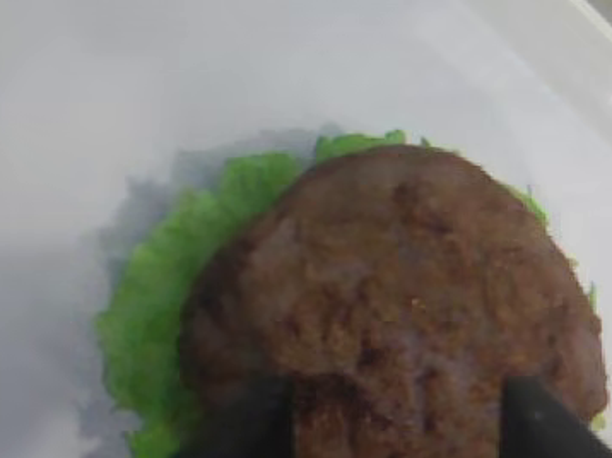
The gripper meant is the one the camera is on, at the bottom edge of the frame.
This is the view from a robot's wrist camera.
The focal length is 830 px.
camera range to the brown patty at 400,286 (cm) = 17.8
